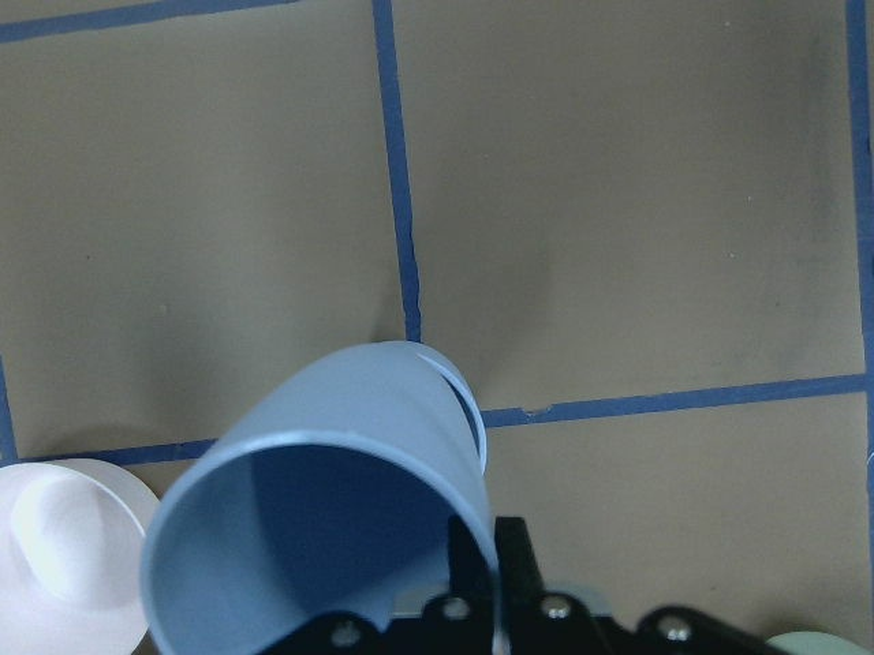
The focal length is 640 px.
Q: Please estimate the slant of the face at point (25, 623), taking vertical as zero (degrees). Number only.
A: 23
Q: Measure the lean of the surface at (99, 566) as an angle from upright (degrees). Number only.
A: 88
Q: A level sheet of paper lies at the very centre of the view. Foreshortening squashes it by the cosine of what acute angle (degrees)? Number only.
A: 6
